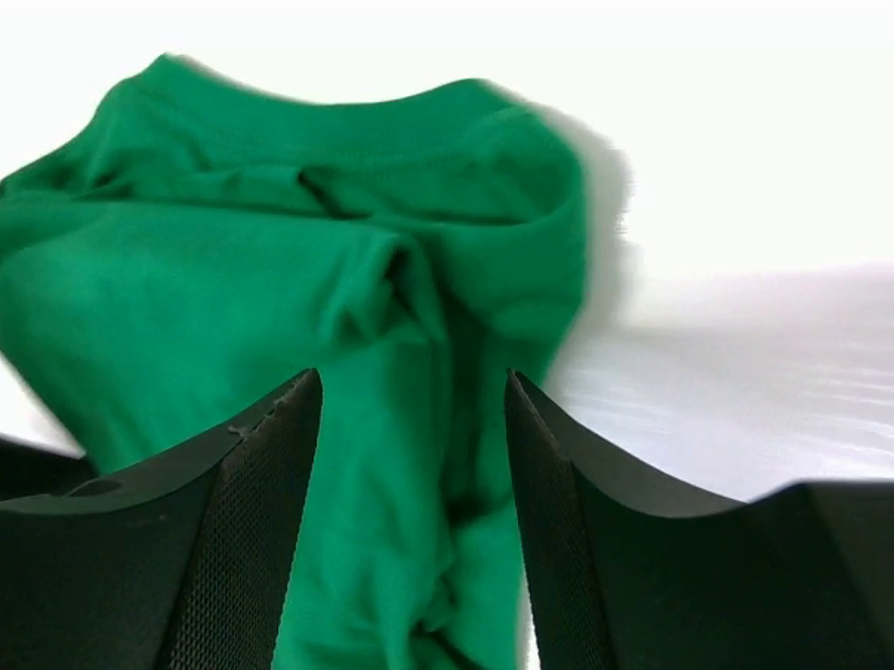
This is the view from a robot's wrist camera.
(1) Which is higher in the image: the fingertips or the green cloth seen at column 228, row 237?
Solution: the green cloth seen at column 228, row 237
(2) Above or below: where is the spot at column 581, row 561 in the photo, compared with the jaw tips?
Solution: below
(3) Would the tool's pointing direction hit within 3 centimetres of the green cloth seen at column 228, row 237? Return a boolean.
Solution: false
